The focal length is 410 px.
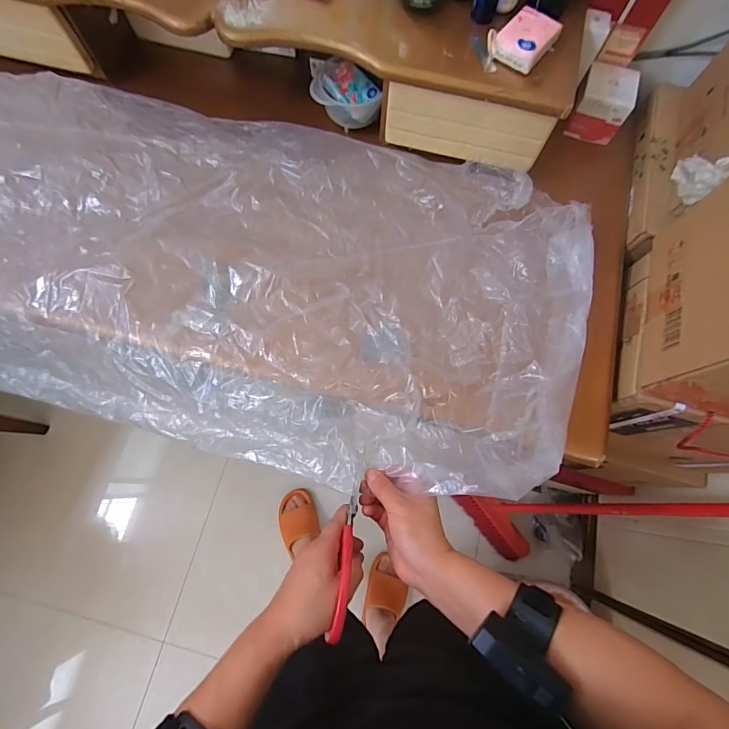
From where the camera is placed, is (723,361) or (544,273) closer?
(723,361)

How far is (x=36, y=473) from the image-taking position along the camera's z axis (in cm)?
124.4

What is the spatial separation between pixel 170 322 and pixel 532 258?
19.03 inches

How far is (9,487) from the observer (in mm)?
1217

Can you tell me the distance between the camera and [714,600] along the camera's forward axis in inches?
29.95

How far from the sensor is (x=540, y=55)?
478 mm

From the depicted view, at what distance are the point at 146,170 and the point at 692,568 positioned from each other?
120.4 centimetres

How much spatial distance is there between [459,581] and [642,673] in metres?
0.14

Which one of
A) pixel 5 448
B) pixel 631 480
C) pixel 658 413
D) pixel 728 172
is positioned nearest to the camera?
pixel 728 172

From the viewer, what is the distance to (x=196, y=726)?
29.6 cm

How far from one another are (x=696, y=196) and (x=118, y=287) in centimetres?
71.8

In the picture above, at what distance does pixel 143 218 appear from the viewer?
57.1 cm

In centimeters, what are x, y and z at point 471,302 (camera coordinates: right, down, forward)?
(14.0, -8.1, 53.0)

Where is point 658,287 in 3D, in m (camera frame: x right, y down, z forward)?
(0.375, -0.099, 0.518)

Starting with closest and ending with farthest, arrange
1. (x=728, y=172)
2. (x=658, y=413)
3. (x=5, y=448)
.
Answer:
1. (x=728, y=172)
2. (x=658, y=413)
3. (x=5, y=448)

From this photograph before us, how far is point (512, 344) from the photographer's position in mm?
484

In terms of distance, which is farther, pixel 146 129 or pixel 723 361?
pixel 146 129

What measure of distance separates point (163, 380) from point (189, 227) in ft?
0.69

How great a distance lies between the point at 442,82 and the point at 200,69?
0.43 m

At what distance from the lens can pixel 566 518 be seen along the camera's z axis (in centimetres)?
117.5

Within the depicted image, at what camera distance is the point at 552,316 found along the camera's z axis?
49.1 cm

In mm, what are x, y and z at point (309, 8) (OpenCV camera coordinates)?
(-69, -443, 505)

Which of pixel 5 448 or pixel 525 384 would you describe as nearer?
pixel 525 384
